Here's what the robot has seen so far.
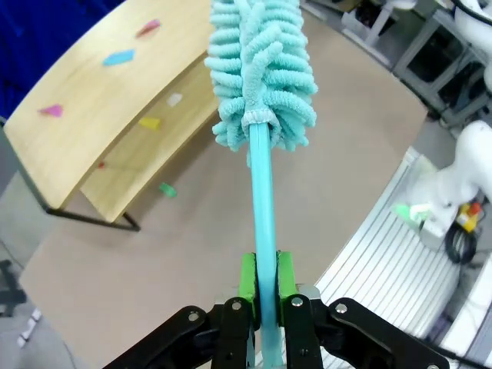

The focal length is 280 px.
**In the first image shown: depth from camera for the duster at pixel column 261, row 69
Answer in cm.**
Maybe 12.6 centimeters.

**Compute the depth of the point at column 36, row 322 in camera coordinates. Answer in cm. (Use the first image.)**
Roughly 132.4 centimeters from the viewpoint.

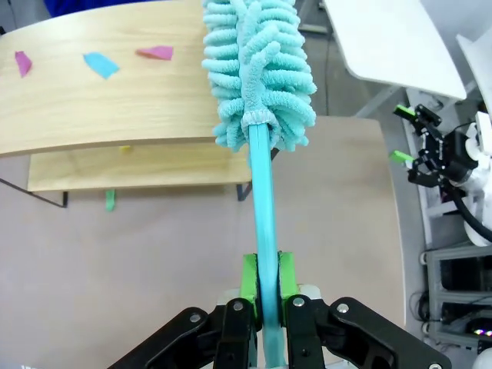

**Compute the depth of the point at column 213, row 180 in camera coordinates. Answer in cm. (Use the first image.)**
About 66.0 centimeters from the camera.

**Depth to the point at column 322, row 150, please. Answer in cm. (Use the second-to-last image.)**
Roughly 68.9 centimeters.

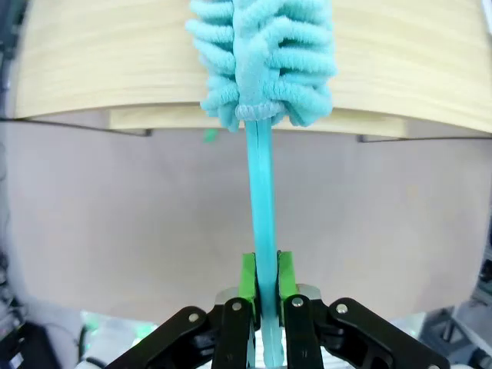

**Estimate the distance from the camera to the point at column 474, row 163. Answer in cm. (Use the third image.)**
It's 51.5 centimeters away.

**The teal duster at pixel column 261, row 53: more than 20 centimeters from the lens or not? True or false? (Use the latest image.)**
False.

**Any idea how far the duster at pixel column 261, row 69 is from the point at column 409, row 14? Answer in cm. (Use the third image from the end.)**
About 303.1 centimeters.

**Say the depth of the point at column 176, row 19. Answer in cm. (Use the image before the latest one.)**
28.2 centimeters, roughly.

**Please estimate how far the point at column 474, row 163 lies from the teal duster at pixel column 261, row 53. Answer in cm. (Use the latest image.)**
It's about 67.1 centimeters.

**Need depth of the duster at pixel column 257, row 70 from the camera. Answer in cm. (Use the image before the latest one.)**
The duster at pixel column 257, row 70 sits about 12.9 centimeters away.

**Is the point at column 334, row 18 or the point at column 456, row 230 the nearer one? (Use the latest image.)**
The point at column 334, row 18.

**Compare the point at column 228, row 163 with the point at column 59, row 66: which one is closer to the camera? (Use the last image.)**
The point at column 59, row 66 is nearer the lens.

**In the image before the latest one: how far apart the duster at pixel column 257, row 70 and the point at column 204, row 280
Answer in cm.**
I get 49.9 centimeters.

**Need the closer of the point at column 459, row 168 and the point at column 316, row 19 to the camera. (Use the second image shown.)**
I'd say the point at column 459, row 168.

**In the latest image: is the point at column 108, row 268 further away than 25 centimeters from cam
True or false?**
True.

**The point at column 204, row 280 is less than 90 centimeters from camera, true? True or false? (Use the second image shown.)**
True.

